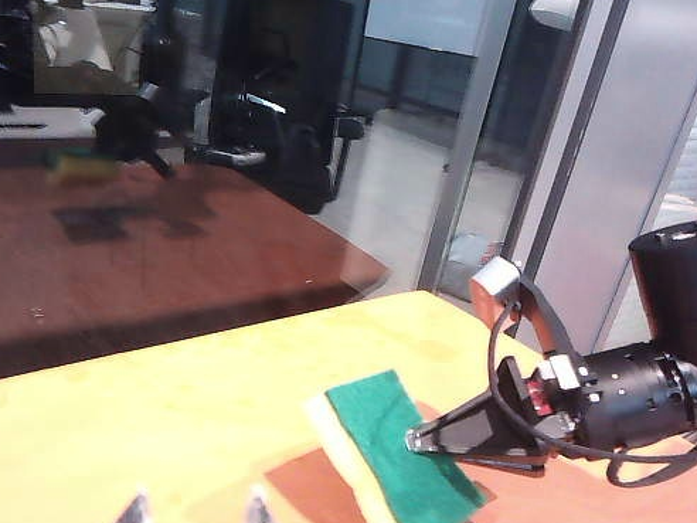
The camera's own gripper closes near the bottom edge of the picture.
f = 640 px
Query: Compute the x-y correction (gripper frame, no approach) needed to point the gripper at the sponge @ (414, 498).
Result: Right: 3.9 in; down: 9.0 in
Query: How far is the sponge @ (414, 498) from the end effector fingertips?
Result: Approximately 12.7 in
